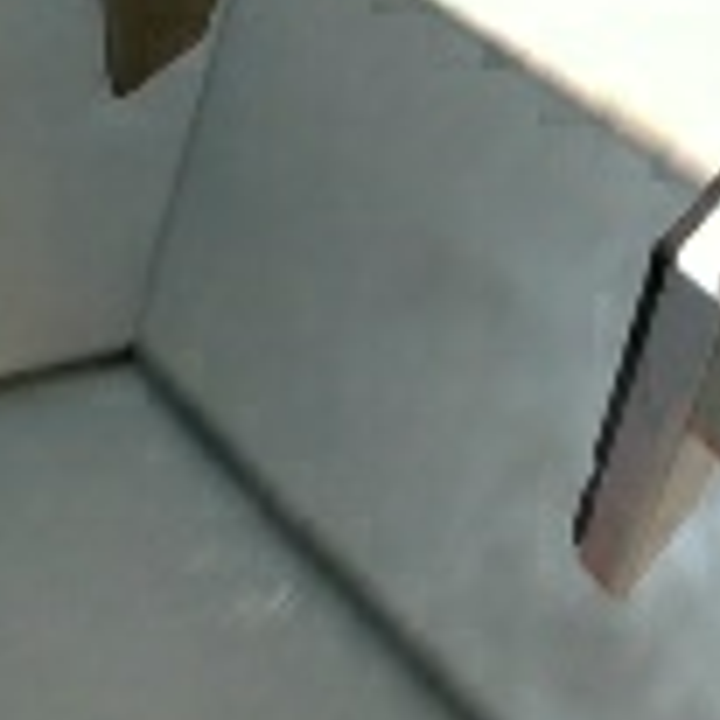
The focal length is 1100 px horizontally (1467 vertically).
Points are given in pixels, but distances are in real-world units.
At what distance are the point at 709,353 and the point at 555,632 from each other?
0.331 meters

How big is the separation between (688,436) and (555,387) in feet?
1.179

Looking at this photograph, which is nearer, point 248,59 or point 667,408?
point 667,408

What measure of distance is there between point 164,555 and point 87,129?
170 millimetres

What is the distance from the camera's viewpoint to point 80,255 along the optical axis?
19.86 inches

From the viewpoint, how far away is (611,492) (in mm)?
117

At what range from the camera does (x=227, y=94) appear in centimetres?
56.9

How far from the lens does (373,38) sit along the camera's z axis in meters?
0.560

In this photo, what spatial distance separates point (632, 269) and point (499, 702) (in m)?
0.154

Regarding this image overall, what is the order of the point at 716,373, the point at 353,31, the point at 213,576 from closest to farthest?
the point at 716,373, the point at 213,576, the point at 353,31

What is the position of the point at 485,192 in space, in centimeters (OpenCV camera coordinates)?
(5.7, -5.7, 50.9)

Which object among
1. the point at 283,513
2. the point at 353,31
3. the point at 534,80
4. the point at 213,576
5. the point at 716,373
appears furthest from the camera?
the point at 353,31

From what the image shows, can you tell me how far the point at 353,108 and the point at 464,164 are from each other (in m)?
0.064

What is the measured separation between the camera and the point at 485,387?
46.9cm

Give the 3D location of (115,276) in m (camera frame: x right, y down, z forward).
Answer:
(-0.116, -0.029, 0.517)

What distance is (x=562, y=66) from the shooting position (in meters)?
0.591

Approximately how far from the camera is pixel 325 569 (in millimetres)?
462

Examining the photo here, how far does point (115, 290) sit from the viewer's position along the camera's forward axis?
1.694 feet

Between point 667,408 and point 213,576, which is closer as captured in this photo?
point 667,408

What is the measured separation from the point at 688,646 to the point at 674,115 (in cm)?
23.2

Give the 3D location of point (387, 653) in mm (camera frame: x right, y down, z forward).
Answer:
(11, 90, 440)

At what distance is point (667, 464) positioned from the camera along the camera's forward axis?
0.109 m

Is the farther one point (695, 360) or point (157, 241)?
point (157, 241)
